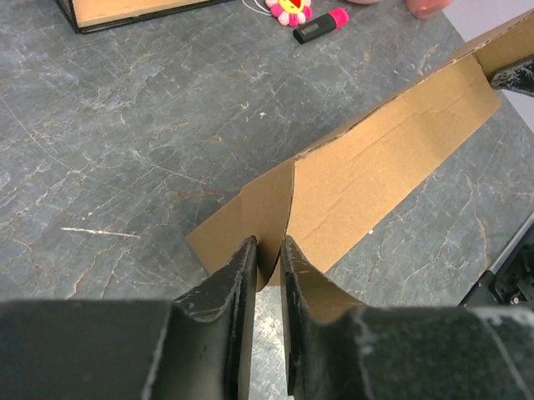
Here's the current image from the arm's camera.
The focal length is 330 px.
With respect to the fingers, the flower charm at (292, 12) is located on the right.
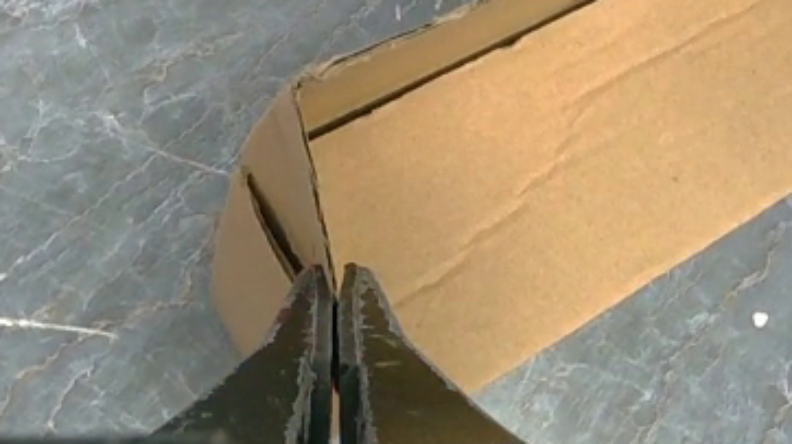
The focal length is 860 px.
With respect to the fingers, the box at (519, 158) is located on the right.
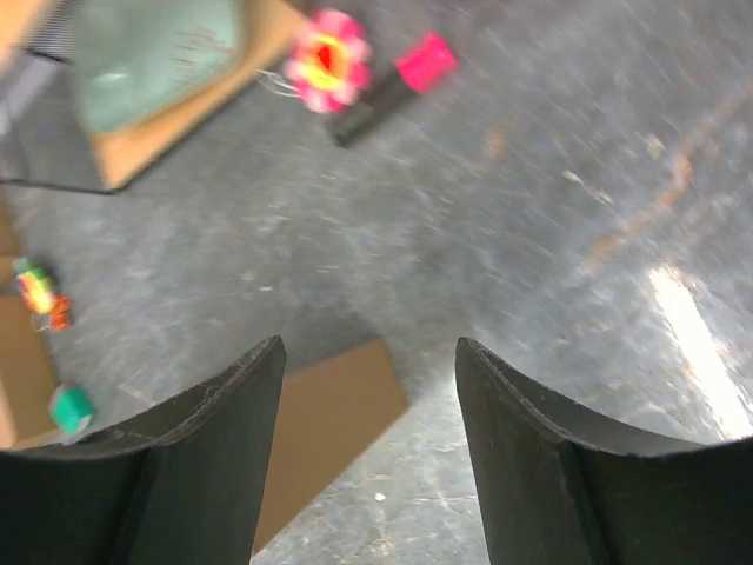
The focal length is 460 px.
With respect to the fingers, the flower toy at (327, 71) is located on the left.
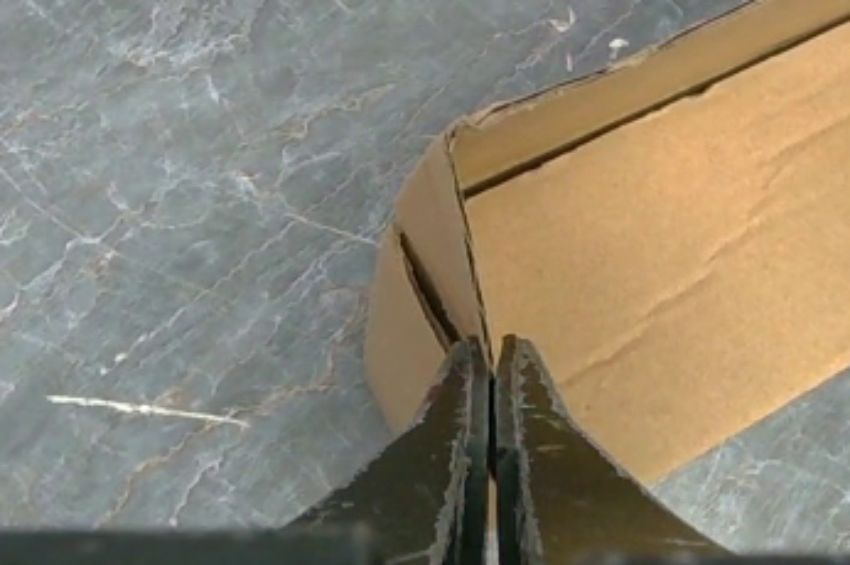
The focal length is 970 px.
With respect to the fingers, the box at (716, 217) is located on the right.
